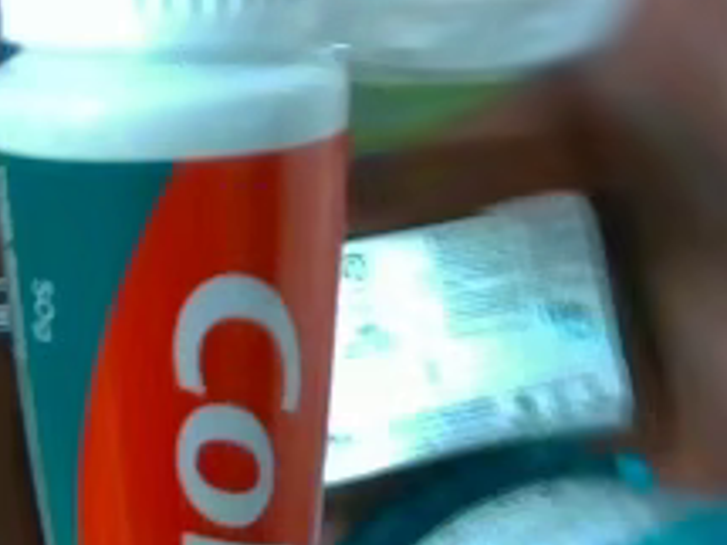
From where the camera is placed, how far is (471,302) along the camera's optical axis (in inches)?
10.35

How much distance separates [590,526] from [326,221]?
14.8 cm

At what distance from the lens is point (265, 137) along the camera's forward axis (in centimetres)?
6.4

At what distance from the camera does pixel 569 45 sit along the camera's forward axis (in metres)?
0.191

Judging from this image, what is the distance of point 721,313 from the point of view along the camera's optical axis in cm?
27.8

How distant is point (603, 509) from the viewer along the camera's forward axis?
211 millimetres

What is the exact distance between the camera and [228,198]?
64 millimetres

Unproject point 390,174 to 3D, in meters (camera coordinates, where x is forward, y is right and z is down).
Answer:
(0.276, 0.005, -0.023)

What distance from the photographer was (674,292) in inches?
11.24

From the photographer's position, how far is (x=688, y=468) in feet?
0.970

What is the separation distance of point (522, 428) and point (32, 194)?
21.3cm

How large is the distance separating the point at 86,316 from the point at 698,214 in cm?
22.7

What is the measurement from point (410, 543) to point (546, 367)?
0.058m

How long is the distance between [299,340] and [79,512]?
0.058ft

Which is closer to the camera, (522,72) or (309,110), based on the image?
(309,110)

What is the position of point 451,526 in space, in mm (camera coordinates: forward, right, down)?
(232, 18, 53)

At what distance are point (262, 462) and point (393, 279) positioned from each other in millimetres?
191

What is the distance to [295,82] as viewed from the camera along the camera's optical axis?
0.218ft

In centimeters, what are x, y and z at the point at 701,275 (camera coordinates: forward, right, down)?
(27.8, 7.8, 0.2)
